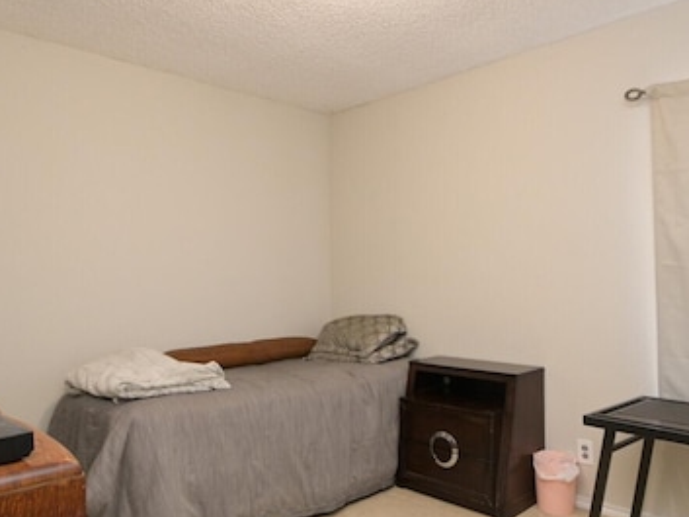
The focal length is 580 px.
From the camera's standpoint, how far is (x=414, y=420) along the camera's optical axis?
3.05m

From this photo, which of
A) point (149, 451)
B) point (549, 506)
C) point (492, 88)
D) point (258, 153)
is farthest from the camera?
point (258, 153)

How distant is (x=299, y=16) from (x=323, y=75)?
0.76m

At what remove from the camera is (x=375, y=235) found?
3.85 meters

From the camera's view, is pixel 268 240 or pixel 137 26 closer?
pixel 137 26

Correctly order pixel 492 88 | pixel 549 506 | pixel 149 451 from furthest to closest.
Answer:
pixel 492 88
pixel 549 506
pixel 149 451

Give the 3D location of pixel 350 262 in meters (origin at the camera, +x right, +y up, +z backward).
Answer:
(0.05, -0.03, -4.03)

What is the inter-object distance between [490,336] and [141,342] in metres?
1.92

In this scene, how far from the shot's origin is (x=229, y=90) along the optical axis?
145 inches

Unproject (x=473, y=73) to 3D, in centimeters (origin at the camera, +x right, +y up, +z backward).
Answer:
(75, 106, -327)

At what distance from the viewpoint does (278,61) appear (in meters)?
3.19

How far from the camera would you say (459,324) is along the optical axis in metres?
3.32

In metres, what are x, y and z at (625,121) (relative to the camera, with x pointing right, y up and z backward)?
(1.31, 0.64, -2.61)

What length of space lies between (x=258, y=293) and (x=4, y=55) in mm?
1830

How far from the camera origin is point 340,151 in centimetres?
413

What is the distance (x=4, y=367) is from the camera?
9.13 ft

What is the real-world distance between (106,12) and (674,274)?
2737mm

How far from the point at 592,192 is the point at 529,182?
1.15ft

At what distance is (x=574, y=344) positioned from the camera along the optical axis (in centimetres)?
277

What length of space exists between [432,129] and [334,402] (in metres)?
1.74

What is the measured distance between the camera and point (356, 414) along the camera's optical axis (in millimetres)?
2930

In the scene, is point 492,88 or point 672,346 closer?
point 672,346

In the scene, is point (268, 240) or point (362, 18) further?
point (268, 240)
